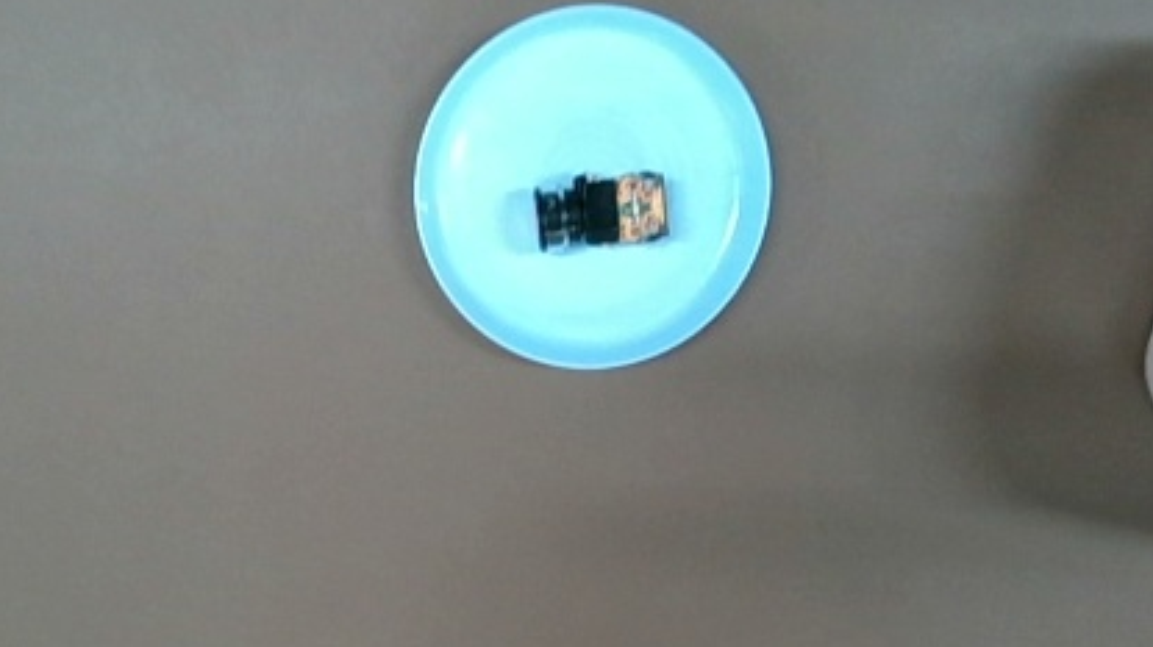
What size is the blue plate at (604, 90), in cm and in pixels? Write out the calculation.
Actual size ~ 18.6 cm
Edges: (593, 6), (593, 367)
Size in pixels = 367 - 6 = 361 px
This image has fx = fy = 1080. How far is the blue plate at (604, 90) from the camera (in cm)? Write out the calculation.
Distance = focal length * actual size / size in pixels = 1080 * 18.6 / 361 = 55.6 cm
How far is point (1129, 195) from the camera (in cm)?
57.3
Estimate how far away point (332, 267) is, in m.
0.594
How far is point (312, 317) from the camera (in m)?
0.600
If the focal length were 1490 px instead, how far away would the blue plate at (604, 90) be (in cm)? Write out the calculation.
Distance = focal length * actual size / size in pixels = 1490 * 18.6 / 361 = 76.8 cm
